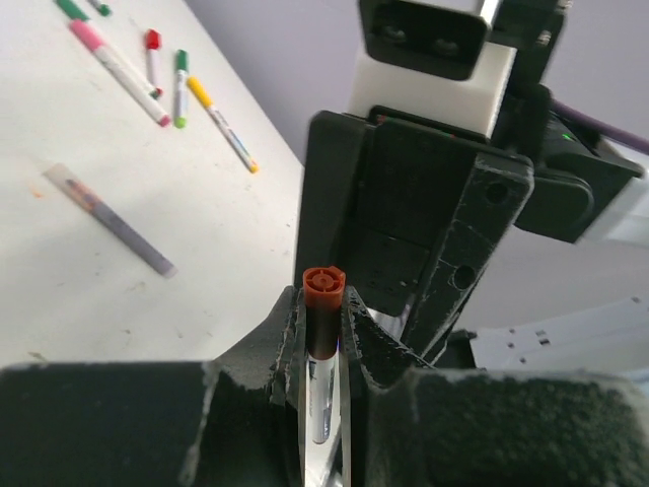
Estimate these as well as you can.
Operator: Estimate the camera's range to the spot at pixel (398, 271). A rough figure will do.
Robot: 18 cm.
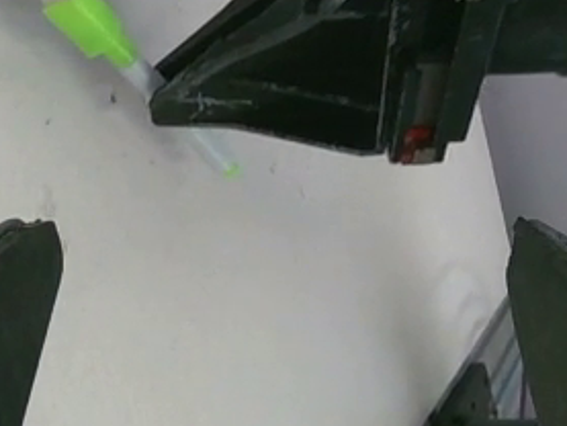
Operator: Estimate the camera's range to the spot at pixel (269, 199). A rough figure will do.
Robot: 38 cm.
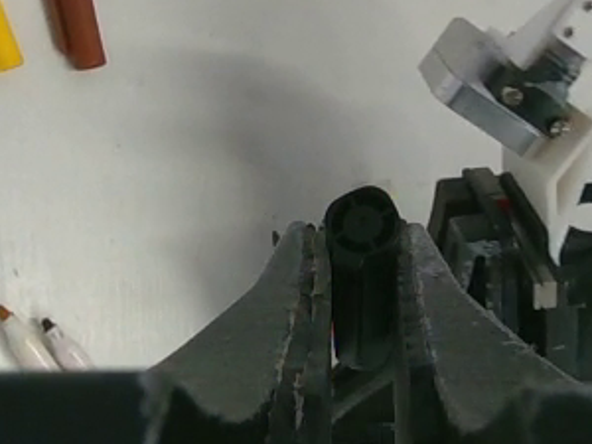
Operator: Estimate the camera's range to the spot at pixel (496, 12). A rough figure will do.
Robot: 48 cm.
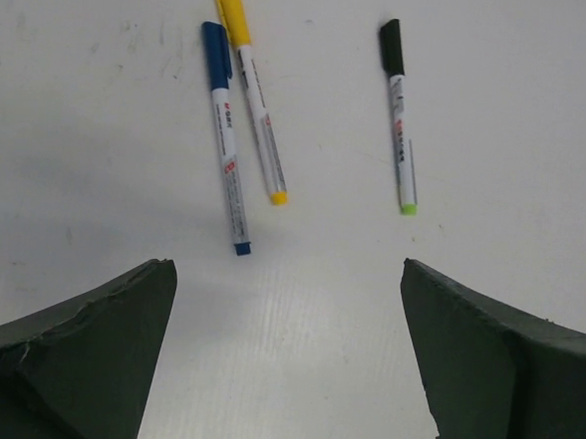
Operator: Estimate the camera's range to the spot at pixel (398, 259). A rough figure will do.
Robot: 28 cm.
